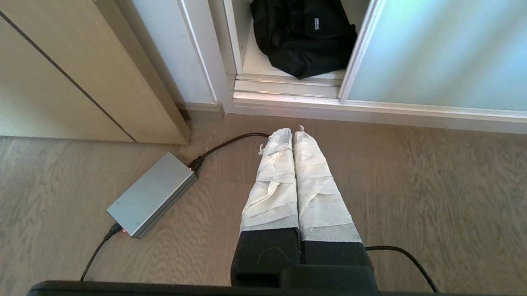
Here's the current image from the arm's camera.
The physical width of the grey box seen at x=138, y=209 comes out to 0.112 m.
Lengthwise, the grey box seen at x=138, y=209 comes in at around 0.213 m.
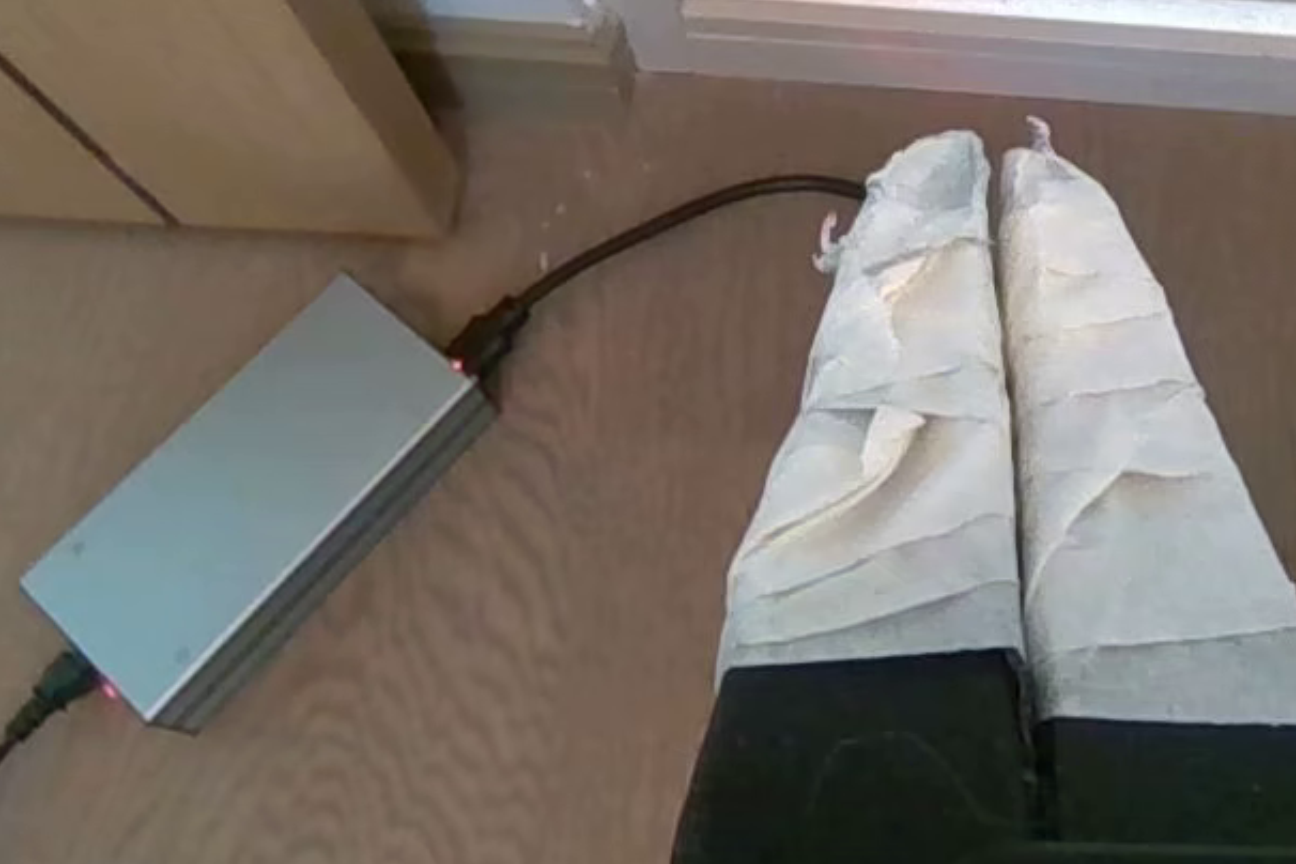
The physical width of the grey power adapter seen at x=217, y=542 comes out to 0.111 m.
Lengthwise, the grey power adapter seen at x=217, y=542 comes in at around 0.214 m.
